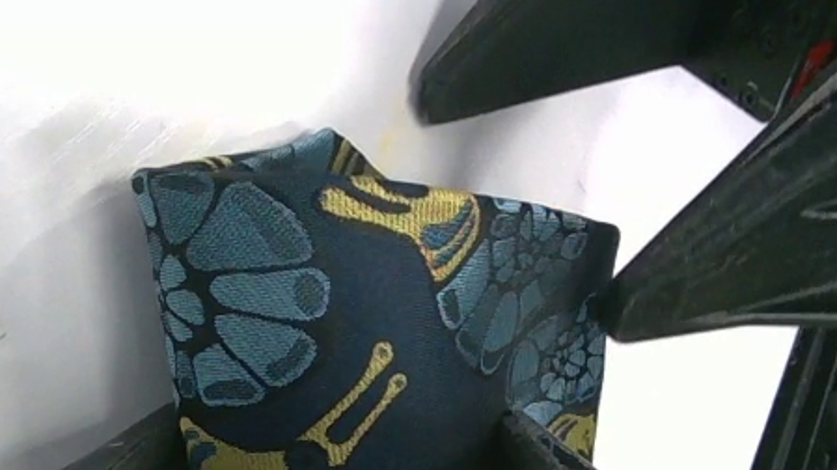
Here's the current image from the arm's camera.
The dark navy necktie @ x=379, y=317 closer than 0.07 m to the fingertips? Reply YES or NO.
YES
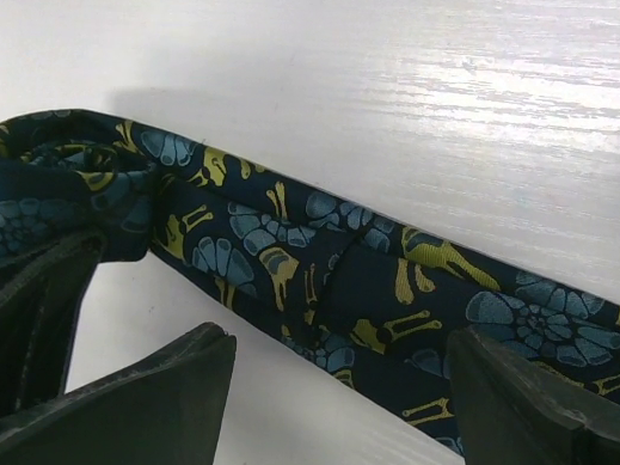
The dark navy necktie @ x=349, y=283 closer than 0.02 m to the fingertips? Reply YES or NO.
NO
